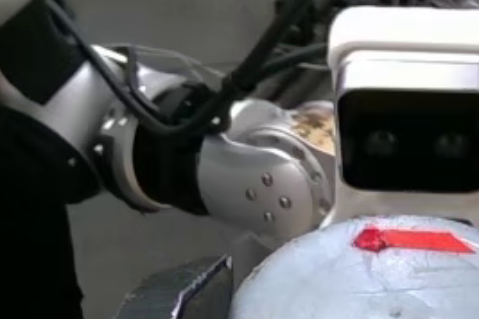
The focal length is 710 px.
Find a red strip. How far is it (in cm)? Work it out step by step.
Pixel: (375, 241)
Endpoints: (358, 238), (469, 246)
Apparent size = √((469 - 358)² + (246 - 238)²) = 111 px
Real size ≈ 1.6 cm
Depth = focal length · real size / apparent size = 710 · 1.6 / 111 = 10.2 cm
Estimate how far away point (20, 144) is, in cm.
34.4
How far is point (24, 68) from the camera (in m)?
0.33
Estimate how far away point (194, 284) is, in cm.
8.6
